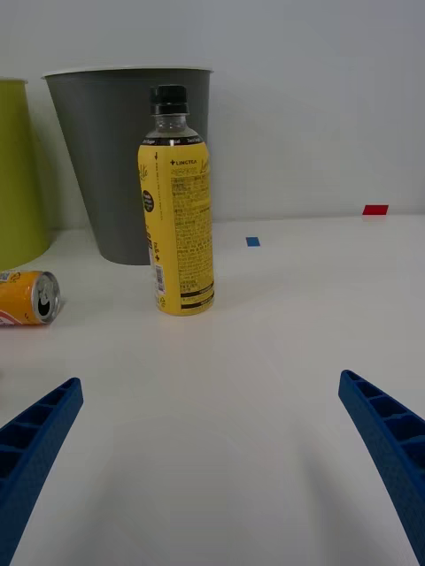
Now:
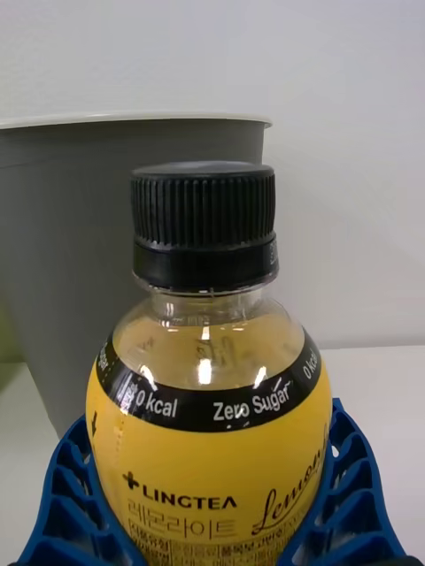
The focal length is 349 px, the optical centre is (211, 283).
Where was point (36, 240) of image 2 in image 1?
[105, 122]
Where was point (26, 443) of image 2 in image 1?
[79, 257]
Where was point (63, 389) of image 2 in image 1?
[109, 207]
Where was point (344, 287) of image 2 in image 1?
[267, 180]
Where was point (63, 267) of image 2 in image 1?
[116, 136]
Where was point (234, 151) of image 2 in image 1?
[192, 84]
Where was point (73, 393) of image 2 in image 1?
[115, 208]
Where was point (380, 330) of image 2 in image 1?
[290, 210]
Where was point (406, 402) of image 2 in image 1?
[293, 238]
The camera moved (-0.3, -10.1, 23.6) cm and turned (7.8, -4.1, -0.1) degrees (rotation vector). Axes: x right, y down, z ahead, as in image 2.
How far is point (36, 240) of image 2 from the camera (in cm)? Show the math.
Match in image 1: (105, 122)
Lens distortion: small
Without the rotation = (105, 122) rotated by (-7.8, 4.1, 0.1) degrees = (137, 179)
Shift in x = 137 − 36 = 101 px
Pixels from centre = 137 − 211 = -74 px
Depth = (focal length × move right − pixels from centre × move ahead) ÷ shift = (349 × (-0.3) − (-74) × 23.6) ÷ 101 = (-104.7 − (-1746.4)) ÷ 101 = 1641.7 ÷ 101 = 16.3 cm
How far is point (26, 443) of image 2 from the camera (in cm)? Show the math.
Match in image 1: (79, 257)
Lens distortion: small
Without the rotation = (79, 257) rotated by (-7.8, 4.1, 0.1) degrees = (107, 304)
Shift in y = 304 − 443 = -139 px
Pixels from centre = 304 − 283 = 21 px
Depth = (focal length × move down − pixels from centre × move ahead) ÷ shift = (349 × (-10.1) − 21 × 23.6) ÷ (-139) = (-3524.9 − 495.6) ÷ (-139) = -4020.5 ÷ (-139) = 28.9 cm
